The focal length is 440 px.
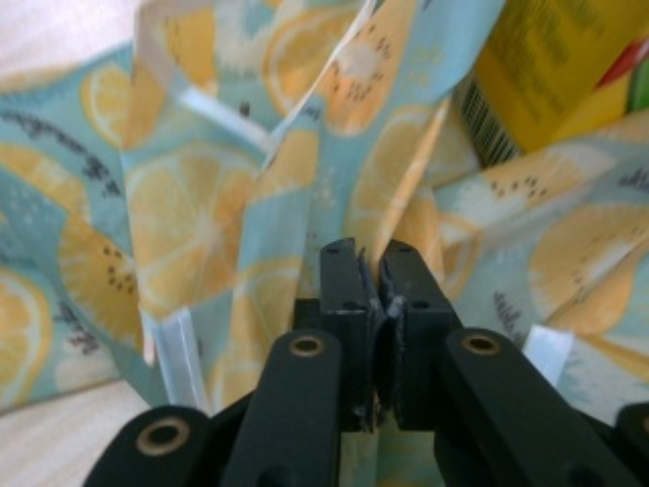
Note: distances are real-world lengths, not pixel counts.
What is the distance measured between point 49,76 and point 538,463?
135mm

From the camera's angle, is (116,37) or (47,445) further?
(116,37)

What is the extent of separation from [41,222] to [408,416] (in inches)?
3.88

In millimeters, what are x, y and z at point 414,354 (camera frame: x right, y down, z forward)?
(15, 19, 75)

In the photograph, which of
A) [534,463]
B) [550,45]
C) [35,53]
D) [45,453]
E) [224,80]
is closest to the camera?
[534,463]

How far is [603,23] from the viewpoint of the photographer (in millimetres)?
87

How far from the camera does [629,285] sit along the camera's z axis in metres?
0.12

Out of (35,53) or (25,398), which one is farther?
(35,53)

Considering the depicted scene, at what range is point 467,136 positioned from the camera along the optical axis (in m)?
0.14

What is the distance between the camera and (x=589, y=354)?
4.14 inches

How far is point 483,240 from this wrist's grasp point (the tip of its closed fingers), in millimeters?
30

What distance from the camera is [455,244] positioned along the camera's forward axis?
10.3 centimetres

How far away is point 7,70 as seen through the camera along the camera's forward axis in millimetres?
176

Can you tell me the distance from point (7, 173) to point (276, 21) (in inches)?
3.90

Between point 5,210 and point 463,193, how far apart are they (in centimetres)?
11.5

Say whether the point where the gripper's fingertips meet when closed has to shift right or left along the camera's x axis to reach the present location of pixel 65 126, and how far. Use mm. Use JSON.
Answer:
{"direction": "left", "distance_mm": 78}

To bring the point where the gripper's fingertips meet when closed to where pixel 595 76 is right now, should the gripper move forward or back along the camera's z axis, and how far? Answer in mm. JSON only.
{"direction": "back", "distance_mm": 20}

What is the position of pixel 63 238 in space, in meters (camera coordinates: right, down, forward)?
(-0.065, -0.001, 0.111)

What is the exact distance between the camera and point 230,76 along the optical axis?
6.03 inches

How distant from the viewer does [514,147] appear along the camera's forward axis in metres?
0.12

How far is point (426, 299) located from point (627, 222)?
0.284 feet

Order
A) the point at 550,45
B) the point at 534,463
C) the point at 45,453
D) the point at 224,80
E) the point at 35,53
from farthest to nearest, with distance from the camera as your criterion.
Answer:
the point at 35,53 > the point at 224,80 > the point at 45,453 > the point at 550,45 > the point at 534,463

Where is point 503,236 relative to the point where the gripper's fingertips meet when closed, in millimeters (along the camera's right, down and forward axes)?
(39, -10, 8)

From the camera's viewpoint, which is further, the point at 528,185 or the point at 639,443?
the point at 528,185

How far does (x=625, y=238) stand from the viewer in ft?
0.40

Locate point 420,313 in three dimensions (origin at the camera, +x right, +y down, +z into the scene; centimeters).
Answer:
(1.6, 1.2, 7.3)

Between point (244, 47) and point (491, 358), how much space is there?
0.446ft
